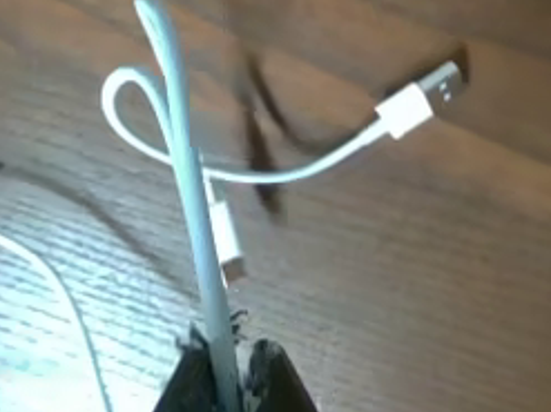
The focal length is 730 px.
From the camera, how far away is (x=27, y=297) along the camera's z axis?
24.2 centimetres

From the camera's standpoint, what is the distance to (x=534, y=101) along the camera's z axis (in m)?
0.221

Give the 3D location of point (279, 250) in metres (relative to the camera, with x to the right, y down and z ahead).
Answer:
(0.001, 0.014, 0.234)

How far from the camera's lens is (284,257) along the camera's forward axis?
23.4 centimetres

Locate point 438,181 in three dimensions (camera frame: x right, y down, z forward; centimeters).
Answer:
(4.9, -0.8, 22.7)

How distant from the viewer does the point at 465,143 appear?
224 millimetres

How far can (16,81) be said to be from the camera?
22.9cm

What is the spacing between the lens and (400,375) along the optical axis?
0.239 meters

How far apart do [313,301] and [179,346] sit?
4.7 cm

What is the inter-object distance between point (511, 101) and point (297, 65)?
6.5 cm

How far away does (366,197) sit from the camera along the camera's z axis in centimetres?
22.9

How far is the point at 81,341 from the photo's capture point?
24.4cm

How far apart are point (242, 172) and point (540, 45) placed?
0.097 meters

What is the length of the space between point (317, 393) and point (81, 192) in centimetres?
10.1

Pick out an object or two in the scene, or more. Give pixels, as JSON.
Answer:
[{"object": "white cable", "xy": [179, 110]}]
